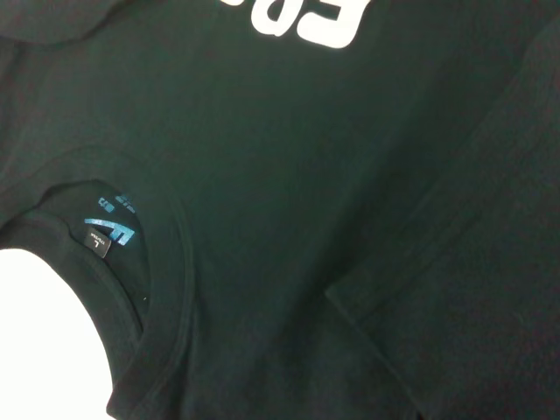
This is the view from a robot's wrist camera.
Distance of the label at 98,243 from the lens?
12.2 in
Tell me the distance from the viewpoint to the collar at 166,297.
11.0 in
distance from camera to the point at 476,180?
8.5 in
Would the point at 25,100 be more than 8 in from the camera in this shot? Yes or no?
yes
What is the depth value of the point at 229,35?
12.0 in
Estimate how far from the lens the point at 342,270 is.
9.3 in
